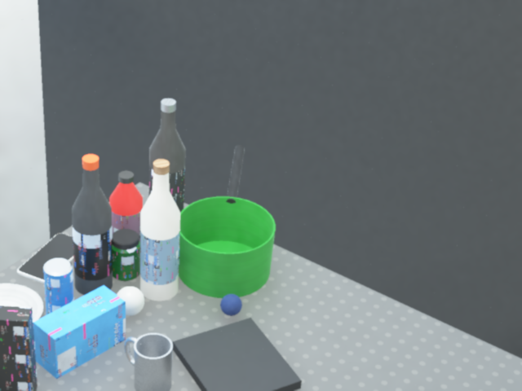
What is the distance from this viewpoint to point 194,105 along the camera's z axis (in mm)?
4471

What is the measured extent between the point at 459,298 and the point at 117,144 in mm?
1440

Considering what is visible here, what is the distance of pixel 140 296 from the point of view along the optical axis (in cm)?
214.4

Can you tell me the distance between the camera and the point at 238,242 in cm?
237.9

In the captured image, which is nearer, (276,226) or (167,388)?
(167,388)

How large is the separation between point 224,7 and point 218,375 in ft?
11.453

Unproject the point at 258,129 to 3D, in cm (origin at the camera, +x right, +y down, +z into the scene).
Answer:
(-0.8, -25.8, 434.1)

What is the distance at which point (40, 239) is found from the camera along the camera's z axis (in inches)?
112.16

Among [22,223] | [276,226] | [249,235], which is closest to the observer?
[249,235]

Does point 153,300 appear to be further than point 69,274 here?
Yes

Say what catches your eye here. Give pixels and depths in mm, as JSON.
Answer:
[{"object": "ball", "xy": [231, 305], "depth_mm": 2156}, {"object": "mug", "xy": [151, 362], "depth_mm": 1933}]

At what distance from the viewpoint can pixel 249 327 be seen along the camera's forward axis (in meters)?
2.124

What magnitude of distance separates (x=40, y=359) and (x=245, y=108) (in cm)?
256.1

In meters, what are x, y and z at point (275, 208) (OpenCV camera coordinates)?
(0.050, 0.047, 3.892)

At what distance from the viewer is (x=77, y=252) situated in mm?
2159

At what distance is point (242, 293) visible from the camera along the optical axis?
2230 mm

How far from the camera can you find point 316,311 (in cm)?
221.1

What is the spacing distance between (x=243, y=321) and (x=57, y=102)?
248.9cm
